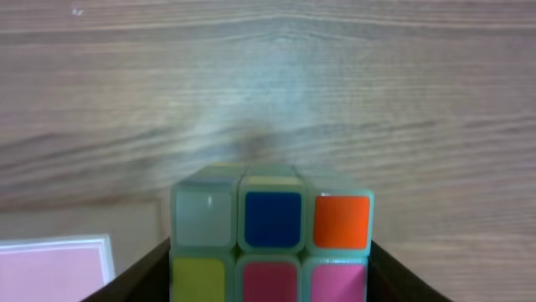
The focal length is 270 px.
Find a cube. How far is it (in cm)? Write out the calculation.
Position in the image: (270, 194)
Edge pixels: (271, 177), (271, 252)
Apparent span = 252 − 177 = 75 px
Physical span ≈ 2.0 cm
Depth = focal length × physical span / apparent span = 270 × 2.0 / 75 = 7.2 cm
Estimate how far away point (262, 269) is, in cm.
7.2
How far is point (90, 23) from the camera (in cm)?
25.3
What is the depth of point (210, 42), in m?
0.26
